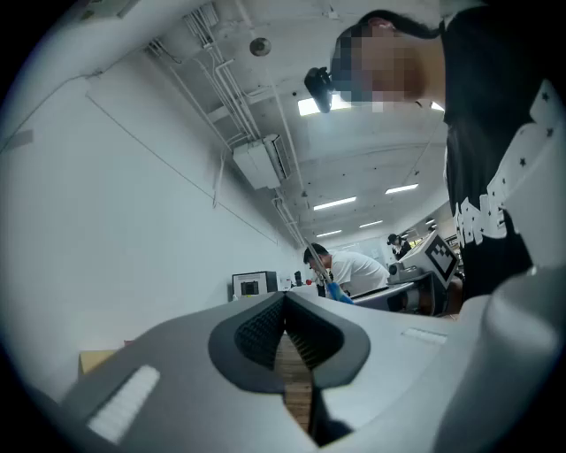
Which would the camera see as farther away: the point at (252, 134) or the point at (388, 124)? point at (388, 124)
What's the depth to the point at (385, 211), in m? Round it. 5.7
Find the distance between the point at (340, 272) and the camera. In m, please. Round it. 1.0
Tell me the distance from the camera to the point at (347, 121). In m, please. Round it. 2.1
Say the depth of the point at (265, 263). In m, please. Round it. 2.8
